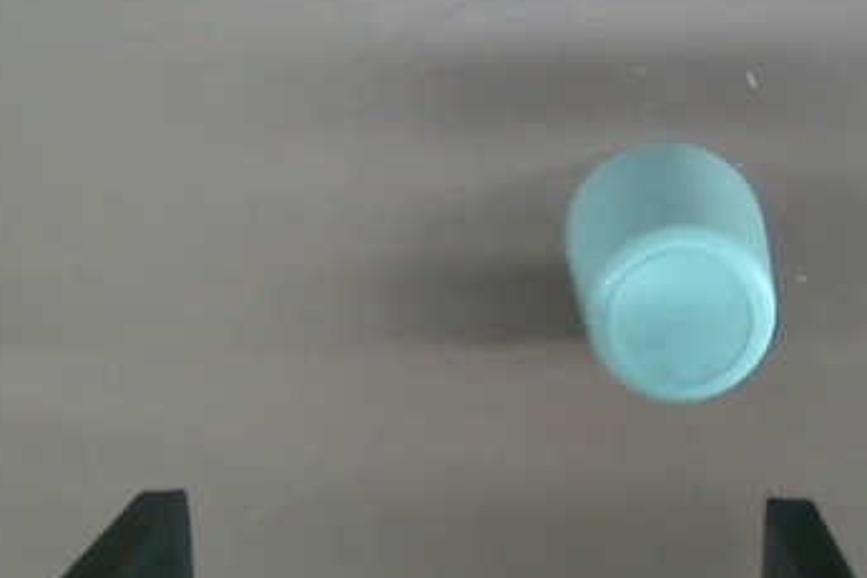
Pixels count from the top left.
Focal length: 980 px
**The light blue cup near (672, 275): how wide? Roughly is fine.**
approximately 6 cm

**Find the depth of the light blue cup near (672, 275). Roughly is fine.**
approximately 29 cm

